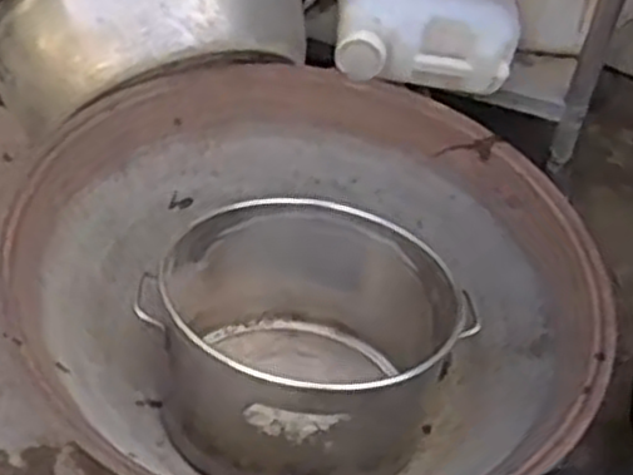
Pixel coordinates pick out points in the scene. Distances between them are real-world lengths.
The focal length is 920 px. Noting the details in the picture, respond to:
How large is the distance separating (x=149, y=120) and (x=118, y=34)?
0.481 ft

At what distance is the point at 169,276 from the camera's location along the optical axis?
125.1 centimetres

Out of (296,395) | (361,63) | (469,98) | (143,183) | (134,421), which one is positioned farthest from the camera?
(469,98)

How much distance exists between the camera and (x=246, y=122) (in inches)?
62.50

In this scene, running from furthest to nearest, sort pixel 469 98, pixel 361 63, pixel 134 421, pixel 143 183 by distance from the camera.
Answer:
1. pixel 469 98
2. pixel 361 63
3. pixel 143 183
4. pixel 134 421

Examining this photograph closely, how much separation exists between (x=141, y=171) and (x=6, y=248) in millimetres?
314

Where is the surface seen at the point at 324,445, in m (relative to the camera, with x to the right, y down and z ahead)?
(0.009, 0.258, 1.153)

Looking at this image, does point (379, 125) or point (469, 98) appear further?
point (469, 98)

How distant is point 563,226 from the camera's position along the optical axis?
4.647ft

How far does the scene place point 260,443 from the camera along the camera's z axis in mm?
1172

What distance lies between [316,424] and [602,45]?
109.9 centimetres

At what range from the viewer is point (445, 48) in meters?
1.698

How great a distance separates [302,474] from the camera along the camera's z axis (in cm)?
119.5

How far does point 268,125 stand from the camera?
1.598 metres

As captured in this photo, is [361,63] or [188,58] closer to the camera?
[188,58]

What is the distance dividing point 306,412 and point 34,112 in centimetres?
85.4

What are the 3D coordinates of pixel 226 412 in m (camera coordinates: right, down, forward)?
(-0.112, 0.219, 1.162)

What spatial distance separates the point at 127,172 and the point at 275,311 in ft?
1.073

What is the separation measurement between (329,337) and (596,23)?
83.6 cm

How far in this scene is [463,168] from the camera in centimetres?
153.1

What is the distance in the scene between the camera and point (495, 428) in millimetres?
1367

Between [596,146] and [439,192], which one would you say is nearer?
[439,192]

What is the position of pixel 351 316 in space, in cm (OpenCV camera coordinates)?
(5.7, 12.9, 150.9)
